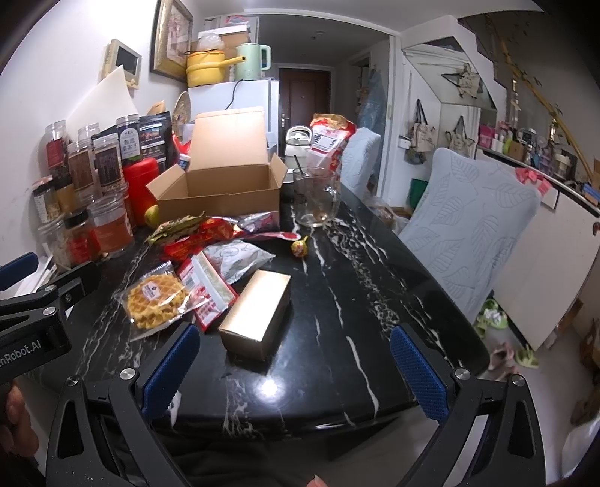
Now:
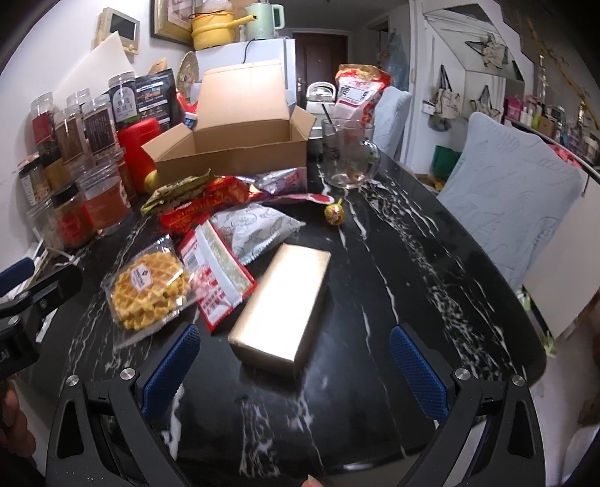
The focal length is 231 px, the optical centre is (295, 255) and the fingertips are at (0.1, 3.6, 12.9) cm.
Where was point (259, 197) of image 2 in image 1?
[241, 235]
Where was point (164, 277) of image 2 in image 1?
[170, 291]
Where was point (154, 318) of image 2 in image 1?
[162, 320]
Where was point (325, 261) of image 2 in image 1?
[287, 281]
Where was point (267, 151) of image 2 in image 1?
[247, 197]
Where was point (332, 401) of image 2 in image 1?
[290, 377]
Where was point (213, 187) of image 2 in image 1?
[206, 226]
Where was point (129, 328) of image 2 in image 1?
[141, 327]
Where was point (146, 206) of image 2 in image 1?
[152, 238]
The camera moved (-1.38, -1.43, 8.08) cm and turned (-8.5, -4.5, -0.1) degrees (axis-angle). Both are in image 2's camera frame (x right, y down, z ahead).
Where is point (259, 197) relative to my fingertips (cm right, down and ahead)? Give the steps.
In image 1: (241, 235)
Lens distortion: small
Corrected for the turn = (241, 235) rotated by (8.5, 4.5, 0.1) degrees = (259, 200)
Shift in y = 200 - 197 = 3 px, too small to triangulate
Depth by eye ~ 29.3 cm
Right of the camera ~ -4.7 cm
Down from the camera ~ -7.6 cm
From the fingertips = (right, down, depth) - fingertips = (-4.7, -7.6, 29.3) - (0.1, 3.6, 12.9) = (-4.8, -11.2, 16.4) cm
Would closing now pinch that exact spot? no
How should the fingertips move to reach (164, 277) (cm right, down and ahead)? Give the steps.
In image 1: (170, 291)
Lens distortion: too large to triangulate
Depth by eye ~ 18.6 cm
Right of the camera ~ -11.9 cm
Down from the camera ~ 2.0 cm
From the fingertips = (right, down, depth) - fingertips = (-11.9, 2.0, 18.6) - (0.1, 3.6, 12.9) = (-12.0, -1.6, 5.7) cm
Would closing now pinch that exact spot? no
